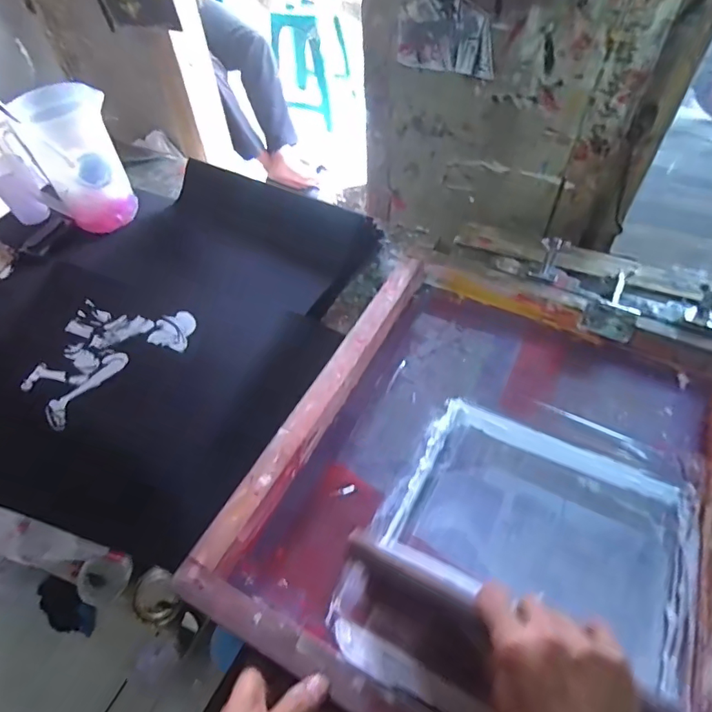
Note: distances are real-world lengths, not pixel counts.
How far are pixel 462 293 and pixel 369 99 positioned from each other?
36.6 cm

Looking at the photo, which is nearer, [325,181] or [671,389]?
[671,389]

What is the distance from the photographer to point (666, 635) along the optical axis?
1.477 feet

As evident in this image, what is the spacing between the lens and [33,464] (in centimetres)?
60.3

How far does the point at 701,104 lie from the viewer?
2.24 metres

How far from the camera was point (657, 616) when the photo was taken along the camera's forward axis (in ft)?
1.51

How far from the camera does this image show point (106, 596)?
39.31 inches

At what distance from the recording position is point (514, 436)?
0.58m

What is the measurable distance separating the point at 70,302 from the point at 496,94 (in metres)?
0.69

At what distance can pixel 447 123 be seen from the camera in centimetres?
75.6

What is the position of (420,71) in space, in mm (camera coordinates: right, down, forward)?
(95, -424, 713)

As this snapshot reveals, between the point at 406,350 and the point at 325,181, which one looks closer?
the point at 406,350

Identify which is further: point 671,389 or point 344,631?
point 671,389

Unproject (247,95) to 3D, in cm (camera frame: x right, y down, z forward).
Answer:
(-43.7, -104.6, 189.3)

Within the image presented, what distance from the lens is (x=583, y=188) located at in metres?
0.74

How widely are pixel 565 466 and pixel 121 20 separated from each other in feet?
3.35

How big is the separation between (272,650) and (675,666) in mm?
345

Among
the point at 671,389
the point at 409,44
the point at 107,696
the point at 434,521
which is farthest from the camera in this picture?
the point at 107,696

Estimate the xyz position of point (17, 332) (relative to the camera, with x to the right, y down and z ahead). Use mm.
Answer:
(-488, -34, 669)

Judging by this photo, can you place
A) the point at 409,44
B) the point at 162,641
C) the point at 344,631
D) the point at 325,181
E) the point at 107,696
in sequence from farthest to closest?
the point at 325,181 → the point at 107,696 → the point at 162,641 → the point at 409,44 → the point at 344,631

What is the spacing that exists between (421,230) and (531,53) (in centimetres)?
29.3

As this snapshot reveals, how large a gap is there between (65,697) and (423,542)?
95.4cm

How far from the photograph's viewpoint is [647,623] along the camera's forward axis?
457mm
